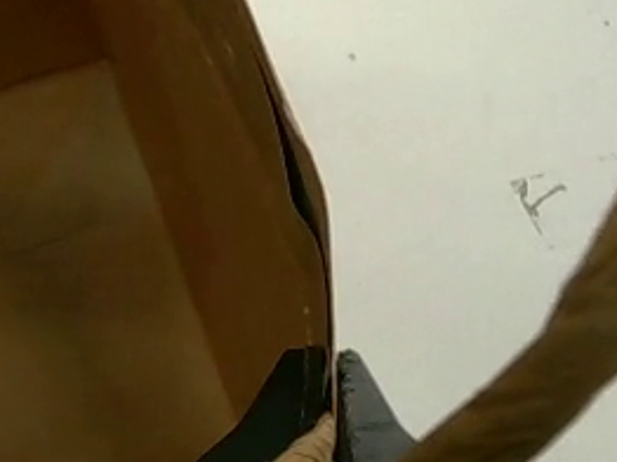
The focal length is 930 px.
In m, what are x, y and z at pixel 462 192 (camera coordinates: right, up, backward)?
(0.086, 0.021, -0.516)

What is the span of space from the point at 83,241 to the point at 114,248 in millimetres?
13

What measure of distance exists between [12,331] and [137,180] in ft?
0.26

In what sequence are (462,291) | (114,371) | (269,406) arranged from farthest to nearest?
(462,291) → (114,371) → (269,406)

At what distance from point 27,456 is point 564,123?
36.8 cm

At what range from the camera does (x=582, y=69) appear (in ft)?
1.89

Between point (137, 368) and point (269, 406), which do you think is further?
point (137, 368)

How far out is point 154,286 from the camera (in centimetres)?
37.5

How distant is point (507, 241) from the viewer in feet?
1.68

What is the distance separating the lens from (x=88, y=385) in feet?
1.17

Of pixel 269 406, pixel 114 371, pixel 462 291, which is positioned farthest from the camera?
pixel 462 291

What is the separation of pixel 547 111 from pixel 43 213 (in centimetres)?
31.4

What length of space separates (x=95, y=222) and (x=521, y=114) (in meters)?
0.28

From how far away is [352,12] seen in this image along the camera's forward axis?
534mm

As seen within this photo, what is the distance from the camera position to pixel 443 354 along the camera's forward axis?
477mm

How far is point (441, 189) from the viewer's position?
51.2 cm

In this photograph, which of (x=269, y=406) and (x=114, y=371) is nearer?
(x=269, y=406)

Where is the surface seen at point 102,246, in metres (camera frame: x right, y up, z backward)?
(-0.083, -0.006, -0.378)

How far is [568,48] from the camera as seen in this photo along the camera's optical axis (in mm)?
578

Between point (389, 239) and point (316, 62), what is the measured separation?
0.11 metres

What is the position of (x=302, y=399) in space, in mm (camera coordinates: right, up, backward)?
(-1, -22, -121)

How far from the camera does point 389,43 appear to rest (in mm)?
535
